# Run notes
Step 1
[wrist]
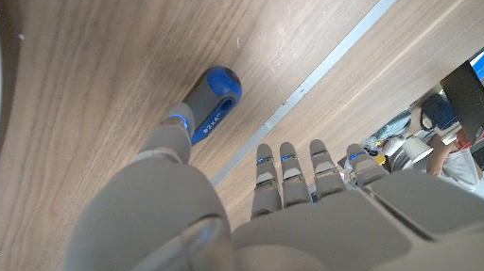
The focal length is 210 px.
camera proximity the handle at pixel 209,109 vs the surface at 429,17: the handle at pixel 209,109
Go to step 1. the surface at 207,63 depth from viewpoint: 18cm
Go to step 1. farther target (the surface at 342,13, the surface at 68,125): the surface at 342,13
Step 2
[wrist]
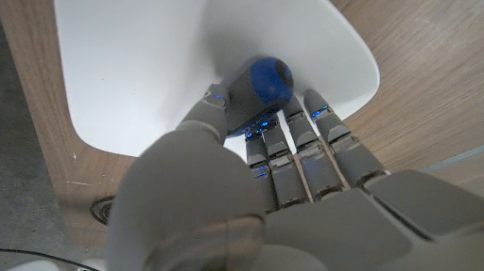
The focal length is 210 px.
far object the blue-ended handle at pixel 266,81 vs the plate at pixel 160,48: the plate
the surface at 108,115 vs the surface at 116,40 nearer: the surface at 116,40
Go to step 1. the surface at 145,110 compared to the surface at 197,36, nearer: the surface at 197,36
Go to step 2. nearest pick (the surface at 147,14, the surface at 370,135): the surface at 147,14
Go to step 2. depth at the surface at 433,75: 17cm
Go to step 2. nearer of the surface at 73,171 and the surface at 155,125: the surface at 155,125
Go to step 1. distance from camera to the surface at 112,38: 14cm
